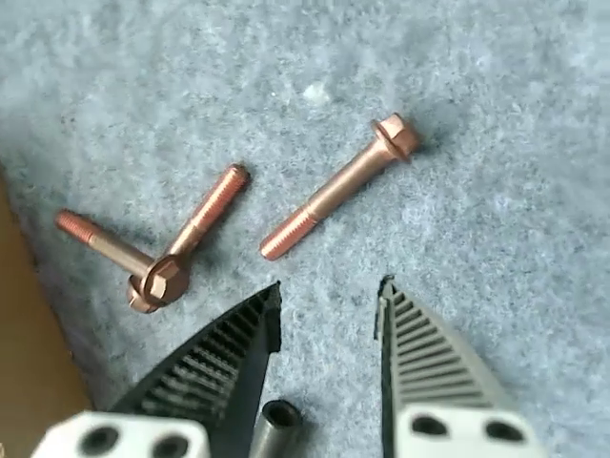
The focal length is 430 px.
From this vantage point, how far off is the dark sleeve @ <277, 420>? Its depth is about 18.7 cm.
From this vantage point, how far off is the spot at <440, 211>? Its depth is about 16.1 cm.
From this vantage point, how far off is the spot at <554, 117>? Its depth is about 14.6 cm.
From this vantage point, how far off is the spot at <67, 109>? Its depth is about 19.6 cm.
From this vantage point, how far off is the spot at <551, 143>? Its depth is about 14.8 cm.
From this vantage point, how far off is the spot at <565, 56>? Its depth is about 14.3 cm.
